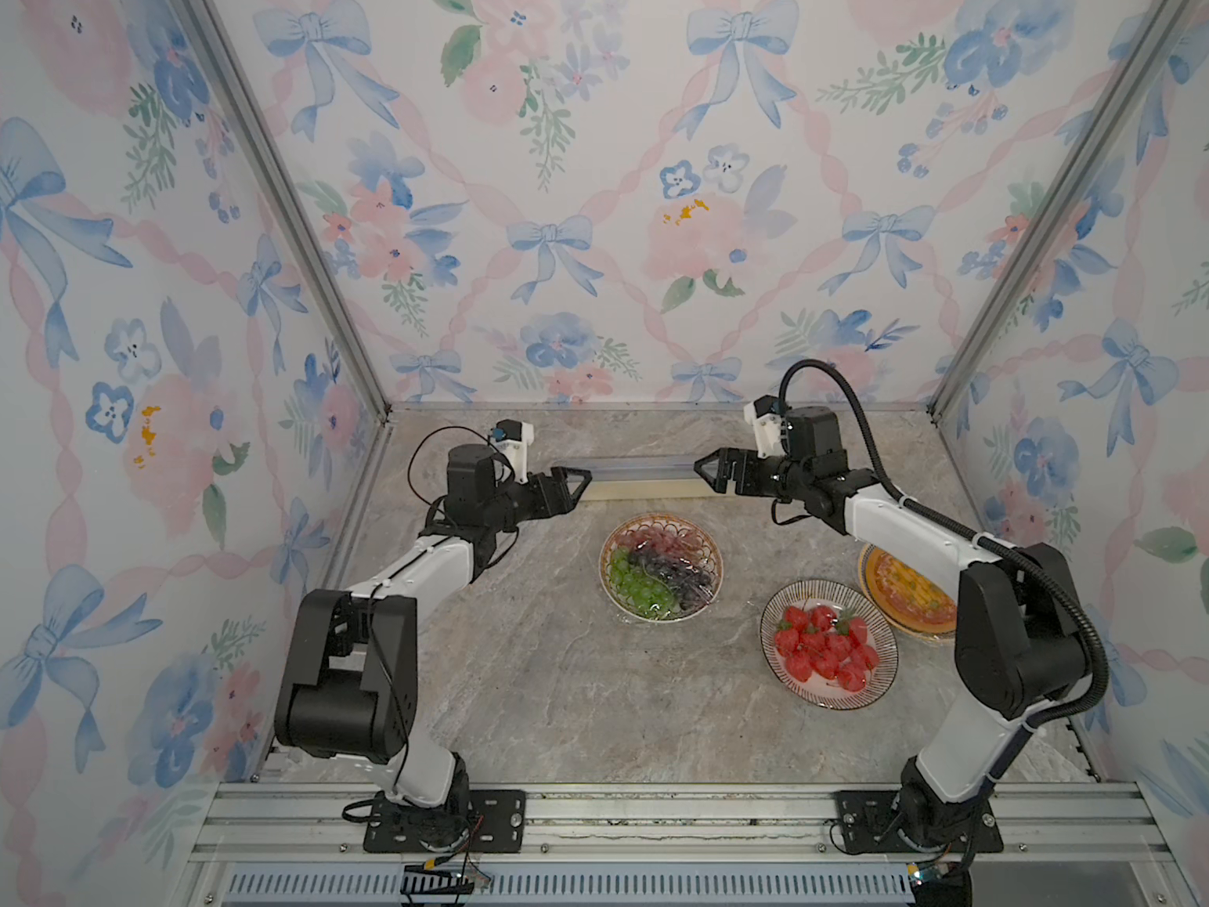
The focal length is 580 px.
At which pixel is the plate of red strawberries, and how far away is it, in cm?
(829, 645), 87.1 cm
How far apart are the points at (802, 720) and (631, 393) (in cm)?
70.2
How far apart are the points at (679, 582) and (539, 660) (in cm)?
24.8
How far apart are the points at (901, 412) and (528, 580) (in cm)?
85.0
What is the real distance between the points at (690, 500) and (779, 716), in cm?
39.6
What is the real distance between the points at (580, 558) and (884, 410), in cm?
71.8
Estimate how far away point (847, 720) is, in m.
0.841
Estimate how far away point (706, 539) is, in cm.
99.4
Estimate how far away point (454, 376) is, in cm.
121.5
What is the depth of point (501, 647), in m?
0.911
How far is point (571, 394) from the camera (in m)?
1.253
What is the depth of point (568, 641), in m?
0.919
